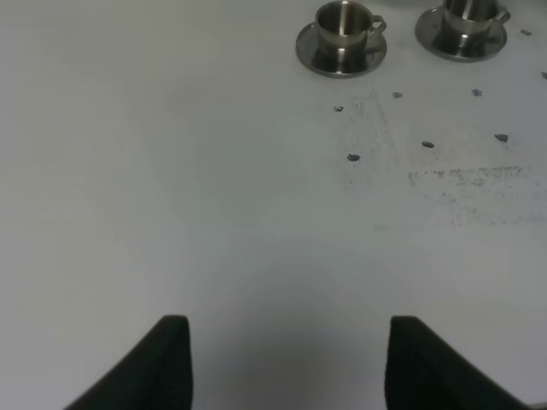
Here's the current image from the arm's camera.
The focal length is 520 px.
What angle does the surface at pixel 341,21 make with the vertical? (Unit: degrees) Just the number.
40
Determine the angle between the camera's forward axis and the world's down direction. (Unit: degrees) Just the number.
37
